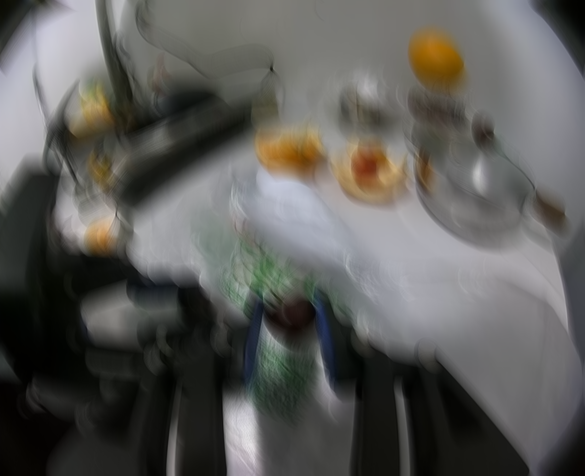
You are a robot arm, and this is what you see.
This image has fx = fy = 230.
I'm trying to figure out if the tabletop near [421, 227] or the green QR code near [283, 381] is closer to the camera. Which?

It looks like the green QR code is nearer.

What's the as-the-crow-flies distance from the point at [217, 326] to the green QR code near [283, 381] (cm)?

Straight line: 6.3 cm.

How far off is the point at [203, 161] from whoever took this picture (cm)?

Estimated at 40.9 cm.

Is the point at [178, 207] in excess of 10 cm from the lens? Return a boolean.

True

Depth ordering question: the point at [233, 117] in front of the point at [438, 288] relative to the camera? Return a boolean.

False

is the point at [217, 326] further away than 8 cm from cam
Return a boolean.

True

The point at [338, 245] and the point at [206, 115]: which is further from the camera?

Farther: the point at [206, 115]

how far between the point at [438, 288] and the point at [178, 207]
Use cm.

My estimate is 33.0 cm.

